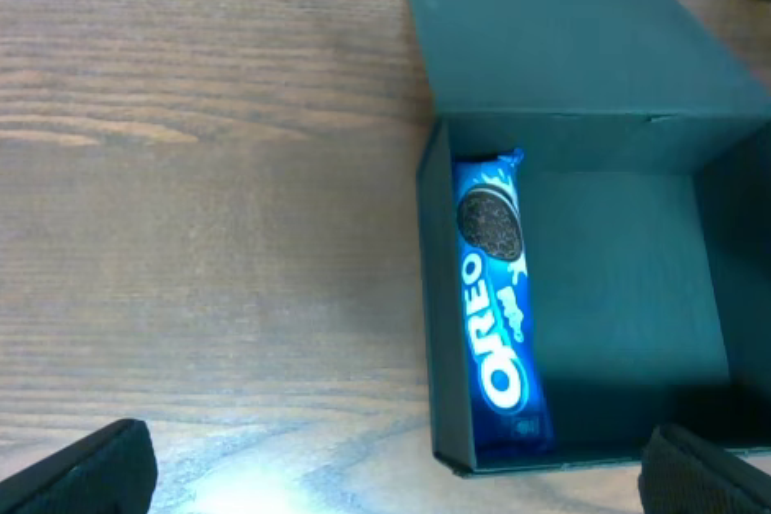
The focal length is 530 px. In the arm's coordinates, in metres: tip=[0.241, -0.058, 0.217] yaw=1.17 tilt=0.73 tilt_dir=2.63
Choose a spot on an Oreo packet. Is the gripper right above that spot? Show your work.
Oreo packet: pixel (511, 414)
Spot straight below the gripper: (348, 419)
Offset right in the picture ≈ 0.076 m
Offset up in the picture ≈ 0.005 m
Picture right, in the arm's axes = (cos(yaw), sin(yaw)) = (cos(1.17), sin(1.17)) = (0.390, 0.921)
Picture up, in the arm's axes = (-sin(yaw), cos(yaw)) = (-0.921, 0.390)
Move = offset right * picture right + offset up * picture up = 0.076 * (0.390, 0.921) + 0.005 * (-0.921, 0.390) = (0.025, 0.072) m
Target = tip + move = (0.241, -0.058) + (0.025, 0.072) = (0.266, 0.014) m
Length of the move = sqrt(0.025^2 + 0.072^2) = 0.076 m
Lined up (within 0.02 m)? 0.076 >= 0.02, so no
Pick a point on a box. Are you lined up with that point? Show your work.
Box: pixel (580, 72)
Spot straight below the gripper: (348, 419)
Offset right in the picture ≈ 0.121 m
Offset up in the picture ≈ 0.190 m
Picture right, in the arm's axes = (cos(yaw), sin(yaw)) = (cos(1.17), sin(1.17)) = (0.390, 0.921)
Picture up, in the arm's axes = (-sin(yaw), cos(yaw)) = (-0.921, 0.390)
Move = offset right * picture right + offset up * picture up = 0.121 * (0.390, 0.921) + 0.190 * (-0.921, 0.390) = (-0.128, 0.186) m
Target = tip + move = (0.241, -0.058) + (-0.128, 0.186) = (0.113, 0.128) m
Length of the move = sqrt((-0.128)^2 + 0.186^2) = 0.226 m
Lined up (within 0.02 m)? 0.226 >= 0.02, so no
